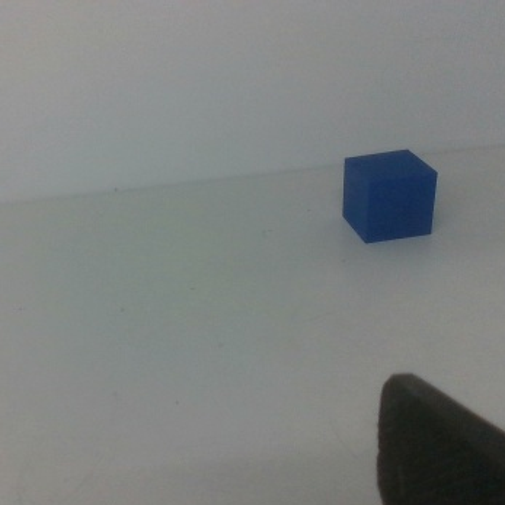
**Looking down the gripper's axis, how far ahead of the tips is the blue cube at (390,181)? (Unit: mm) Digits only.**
367

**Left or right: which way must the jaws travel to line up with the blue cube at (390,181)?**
right

